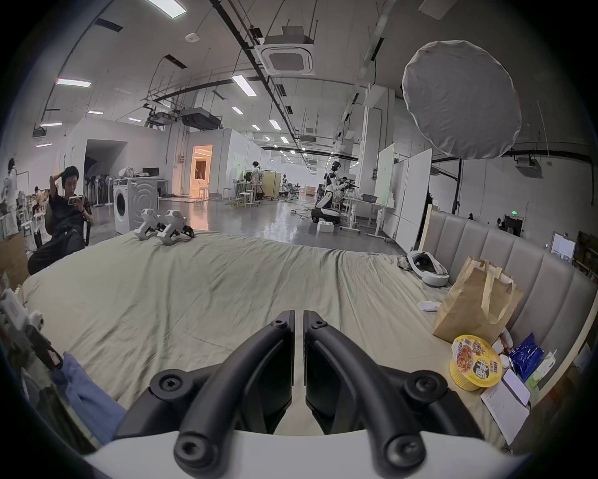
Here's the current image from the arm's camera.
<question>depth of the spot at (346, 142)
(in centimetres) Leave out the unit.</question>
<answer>647.2</answer>
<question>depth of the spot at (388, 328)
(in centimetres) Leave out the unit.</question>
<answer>42.8</answer>
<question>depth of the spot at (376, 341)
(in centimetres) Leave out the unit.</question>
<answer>38.0</answer>
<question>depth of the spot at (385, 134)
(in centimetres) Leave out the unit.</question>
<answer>493.5</answer>
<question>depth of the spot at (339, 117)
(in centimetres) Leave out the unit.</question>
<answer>610.6</answer>
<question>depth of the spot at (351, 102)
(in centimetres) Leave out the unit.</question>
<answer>496.4</answer>
